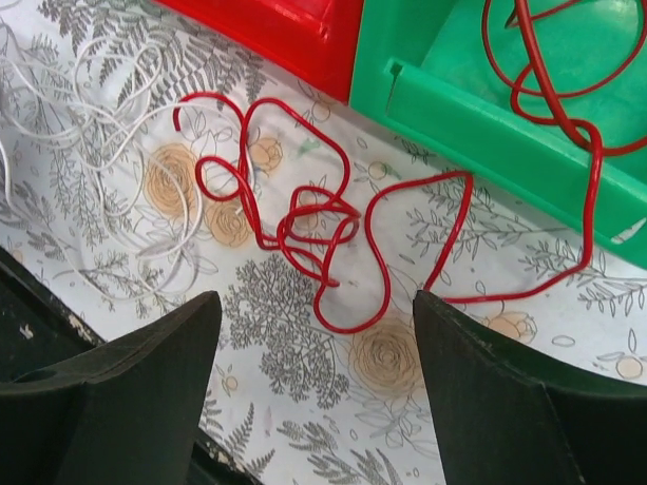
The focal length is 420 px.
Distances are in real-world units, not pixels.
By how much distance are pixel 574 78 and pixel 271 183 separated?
136mm

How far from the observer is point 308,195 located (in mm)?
203

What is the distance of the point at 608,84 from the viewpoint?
15.7 cm

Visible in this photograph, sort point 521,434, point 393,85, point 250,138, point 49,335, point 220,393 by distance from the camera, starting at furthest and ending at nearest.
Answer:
point 49,335
point 220,393
point 250,138
point 393,85
point 521,434

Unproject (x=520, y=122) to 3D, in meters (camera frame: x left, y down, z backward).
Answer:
(-0.062, -0.038, -0.131)

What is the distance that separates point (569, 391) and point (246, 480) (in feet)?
0.772

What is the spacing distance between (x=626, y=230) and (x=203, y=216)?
18.6 centimetres

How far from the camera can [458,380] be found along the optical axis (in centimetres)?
10.3

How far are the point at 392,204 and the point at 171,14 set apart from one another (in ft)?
0.503

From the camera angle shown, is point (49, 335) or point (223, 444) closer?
point (223, 444)

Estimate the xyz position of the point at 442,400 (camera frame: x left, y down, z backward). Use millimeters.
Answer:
(-34, 45, -116)

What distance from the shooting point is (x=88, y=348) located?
274 millimetres

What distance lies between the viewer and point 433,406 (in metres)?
0.125

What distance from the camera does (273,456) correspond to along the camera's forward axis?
22.5 cm

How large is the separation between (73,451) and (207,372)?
7.1cm

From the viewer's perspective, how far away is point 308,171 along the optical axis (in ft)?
0.661

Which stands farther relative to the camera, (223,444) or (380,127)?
(223,444)

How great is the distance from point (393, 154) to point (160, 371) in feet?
0.445

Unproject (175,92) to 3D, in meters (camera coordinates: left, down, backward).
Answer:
(0.079, -0.080, -0.221)

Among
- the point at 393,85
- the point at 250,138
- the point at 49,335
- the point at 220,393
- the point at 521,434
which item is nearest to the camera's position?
the point at 521,434

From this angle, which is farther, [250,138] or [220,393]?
[220,393]

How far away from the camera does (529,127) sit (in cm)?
13.1

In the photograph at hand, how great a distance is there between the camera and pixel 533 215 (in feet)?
0.566
